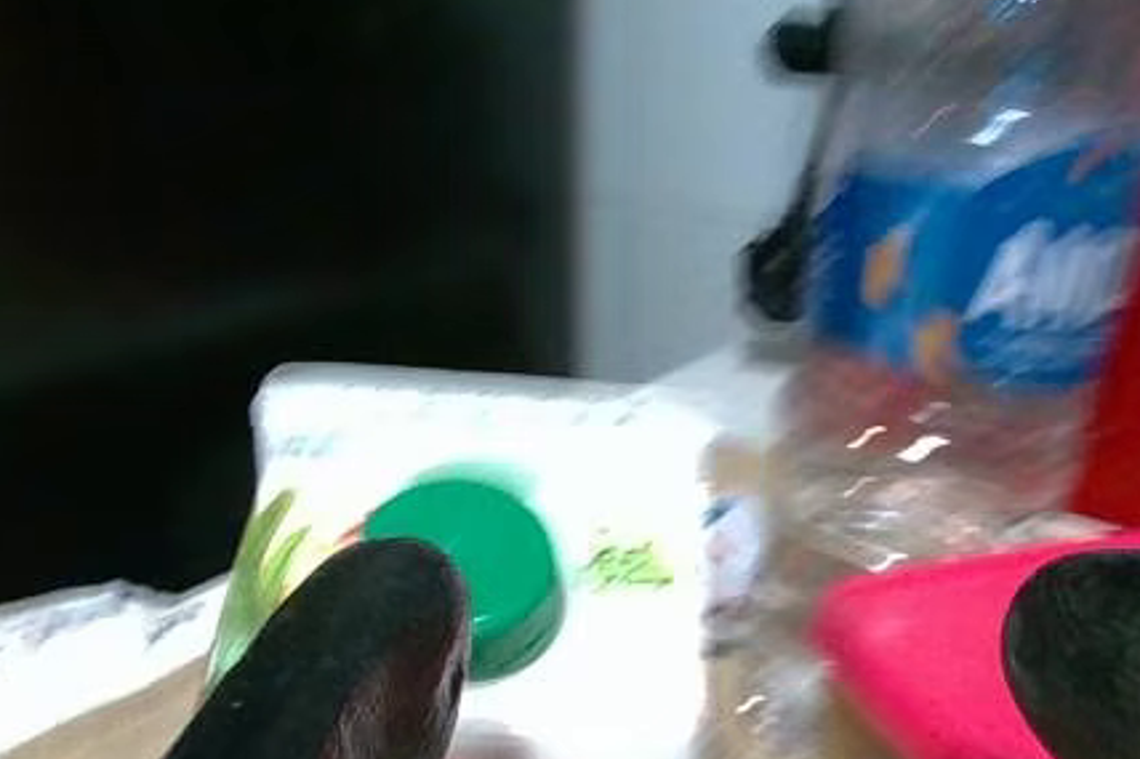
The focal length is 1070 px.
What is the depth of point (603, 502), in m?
0.15
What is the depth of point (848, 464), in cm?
19.6
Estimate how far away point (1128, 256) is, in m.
0.18
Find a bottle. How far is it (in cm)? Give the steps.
Pixel: (1021, 49)
Edges: (815, 229), (1131, 279)
Span in pixels = √((1131 − 815)² + (279 − 229)²) = 320 px
Physical span ≈ 5.5 cm
Depth = focal length × physical span / span in pixels = 1070 × 5.5 / 320 = 18.4 cm
